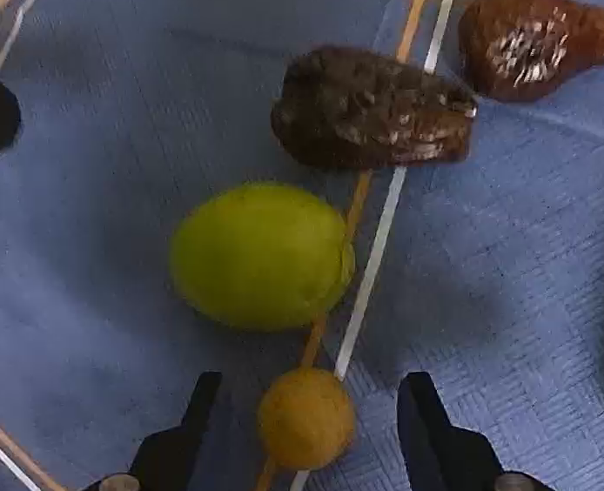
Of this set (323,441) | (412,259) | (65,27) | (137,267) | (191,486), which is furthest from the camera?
(65,27)

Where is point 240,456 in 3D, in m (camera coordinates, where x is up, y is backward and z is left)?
(-0.060, -0.144, 0.018)

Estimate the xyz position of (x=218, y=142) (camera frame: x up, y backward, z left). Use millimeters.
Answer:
(34, -171, 27)

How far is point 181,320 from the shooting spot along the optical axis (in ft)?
0.52

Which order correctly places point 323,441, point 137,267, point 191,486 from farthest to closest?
point 137,267 → point 323,441 → point 191,486

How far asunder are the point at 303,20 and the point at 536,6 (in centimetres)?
8.1

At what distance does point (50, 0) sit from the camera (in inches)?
8.57

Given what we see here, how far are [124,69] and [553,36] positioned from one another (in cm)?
15.2

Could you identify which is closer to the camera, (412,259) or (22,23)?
(412,259)

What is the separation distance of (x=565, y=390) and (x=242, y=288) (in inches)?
3.47

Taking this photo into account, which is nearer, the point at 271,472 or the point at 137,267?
the point at 271,472

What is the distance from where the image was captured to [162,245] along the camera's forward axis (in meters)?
0.17

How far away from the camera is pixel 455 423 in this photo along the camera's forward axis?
131 millimetres

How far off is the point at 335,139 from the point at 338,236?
25 mm

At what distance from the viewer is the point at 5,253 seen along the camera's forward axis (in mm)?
187

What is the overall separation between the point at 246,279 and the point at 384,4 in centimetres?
10.6

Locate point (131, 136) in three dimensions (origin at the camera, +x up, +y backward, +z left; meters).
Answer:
(0.039, -0.181, 0.061)

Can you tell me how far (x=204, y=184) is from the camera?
0.17 m

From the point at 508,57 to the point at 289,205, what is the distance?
0.229 ft

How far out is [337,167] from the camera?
14.2 cm

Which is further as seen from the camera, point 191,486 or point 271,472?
point 271,472

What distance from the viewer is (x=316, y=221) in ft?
0.42

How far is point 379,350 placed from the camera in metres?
0.14
